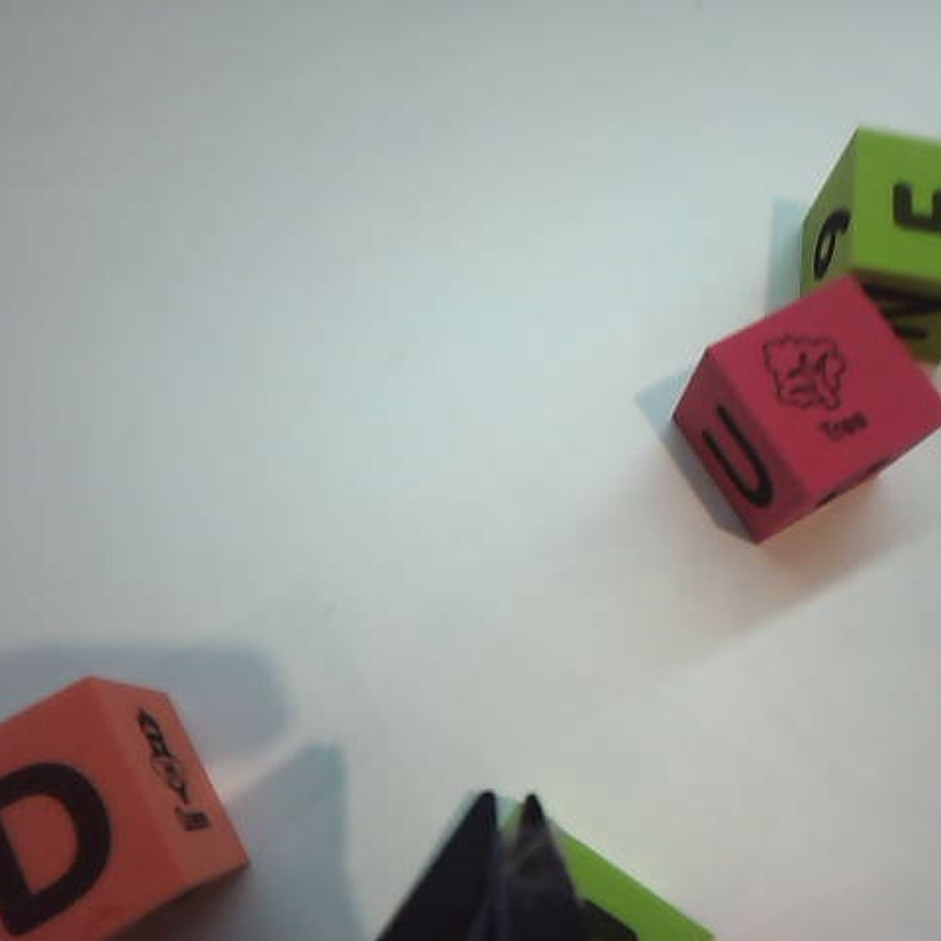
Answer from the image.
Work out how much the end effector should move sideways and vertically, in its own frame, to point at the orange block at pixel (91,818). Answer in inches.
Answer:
left 3.8, down 2.9
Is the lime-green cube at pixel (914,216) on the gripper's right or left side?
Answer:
right
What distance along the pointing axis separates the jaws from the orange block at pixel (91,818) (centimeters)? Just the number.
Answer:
6.3
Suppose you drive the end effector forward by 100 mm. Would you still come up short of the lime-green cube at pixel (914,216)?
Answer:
Yes.
